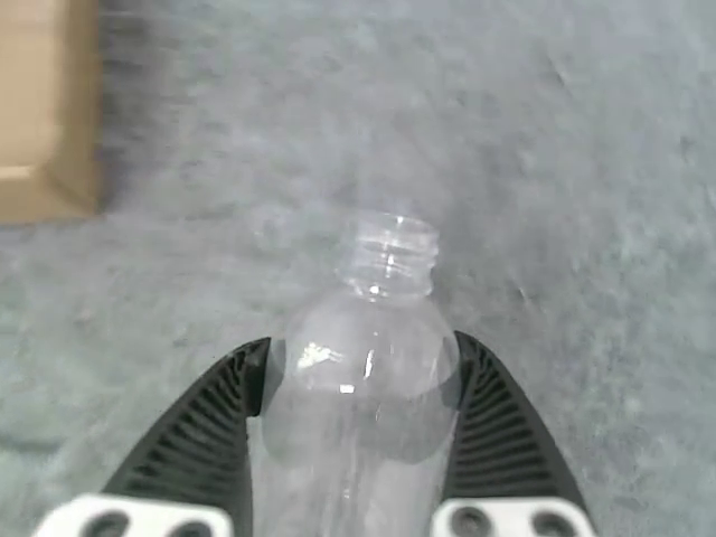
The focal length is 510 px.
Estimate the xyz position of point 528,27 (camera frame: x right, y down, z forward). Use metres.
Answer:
(0.086, -0.116, 0.250)

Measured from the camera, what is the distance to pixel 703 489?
215mm

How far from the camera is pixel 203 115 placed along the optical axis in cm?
22.9

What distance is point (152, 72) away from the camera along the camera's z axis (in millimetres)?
232

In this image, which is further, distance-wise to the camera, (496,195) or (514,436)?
(496,195)

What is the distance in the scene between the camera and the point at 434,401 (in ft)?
0.414

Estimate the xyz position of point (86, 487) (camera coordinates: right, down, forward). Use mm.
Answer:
(-105, 87, 201)

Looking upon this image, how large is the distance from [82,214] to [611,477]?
0.248m

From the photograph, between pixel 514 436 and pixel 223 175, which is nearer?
pixel 514 436

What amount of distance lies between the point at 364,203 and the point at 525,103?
92 mm

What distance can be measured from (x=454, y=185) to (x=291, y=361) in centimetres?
13.5

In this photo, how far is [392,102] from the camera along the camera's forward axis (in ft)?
0.778

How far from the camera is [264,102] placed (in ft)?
0.763

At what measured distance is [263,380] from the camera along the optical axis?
12.5 centimetres

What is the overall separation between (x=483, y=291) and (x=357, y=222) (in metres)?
0.064

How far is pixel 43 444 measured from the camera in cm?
20.2
